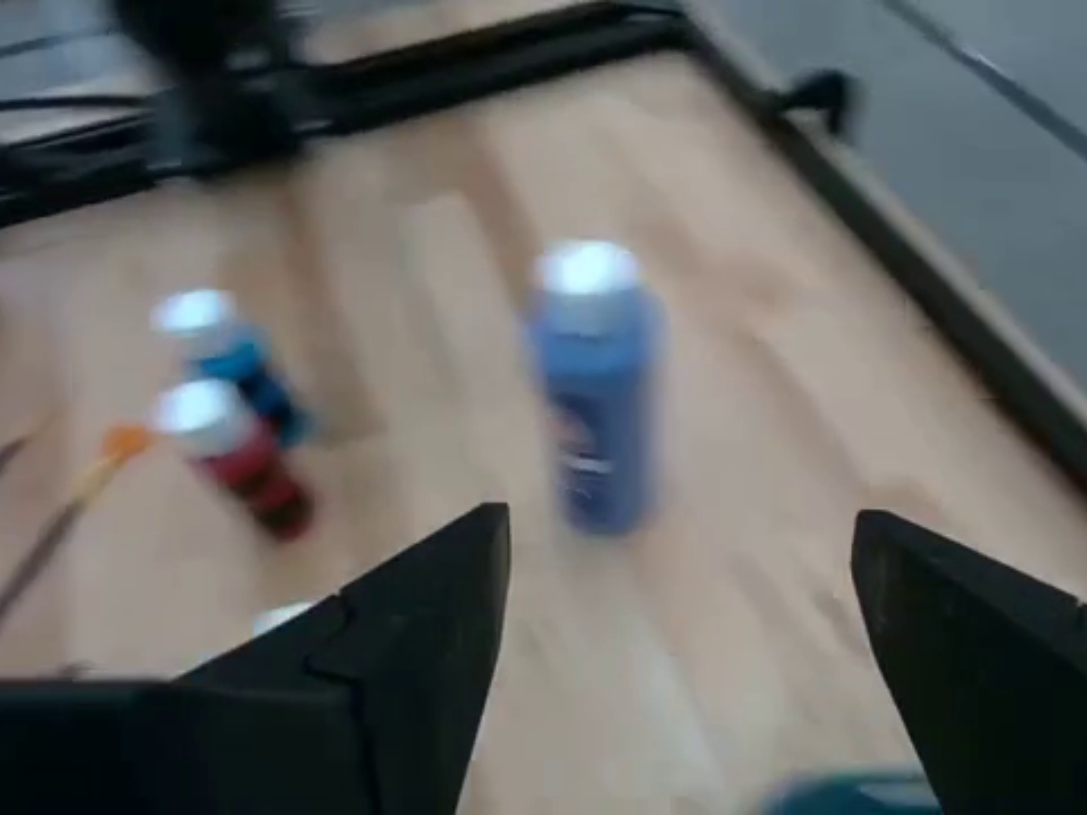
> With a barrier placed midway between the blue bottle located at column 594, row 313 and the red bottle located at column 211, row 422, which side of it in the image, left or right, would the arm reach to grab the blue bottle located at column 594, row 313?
right
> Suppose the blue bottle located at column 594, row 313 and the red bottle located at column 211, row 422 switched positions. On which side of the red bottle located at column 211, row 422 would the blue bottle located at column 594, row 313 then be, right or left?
left
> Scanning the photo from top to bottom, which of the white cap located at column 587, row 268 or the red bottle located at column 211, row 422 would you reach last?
the red bottle
